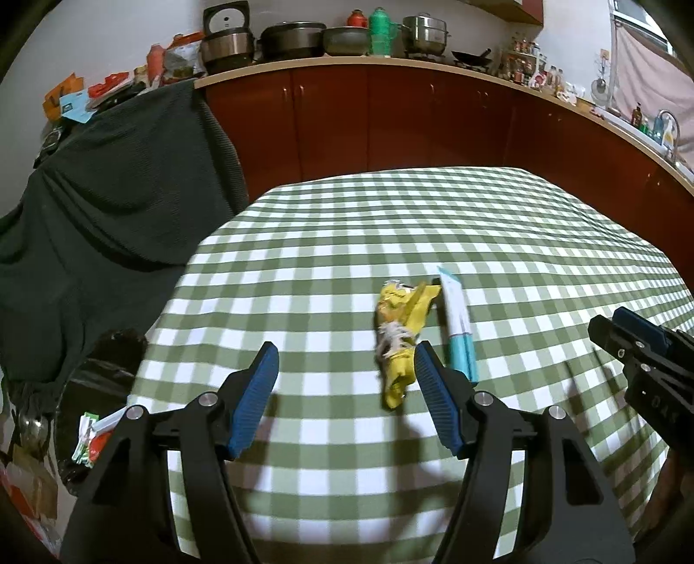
Does point <435, 156> lie farther from the camera than the green-checked tablecloth at <477, 225>?
[A] Yes
[B] No
Answer:
[A]
How much farther from the camera is the red cabinets at <391, 117> than point <507, 228>?
[A] 570.9 cm
[B] 159.9 cm
[C] 302.1 cm
[D] 84.6 cm
Answer:
[D]
Estimate how far from the lens point <255, 402> is.
[A] 8.4 cm
[B] 4.7 cm
Answer:
[A]
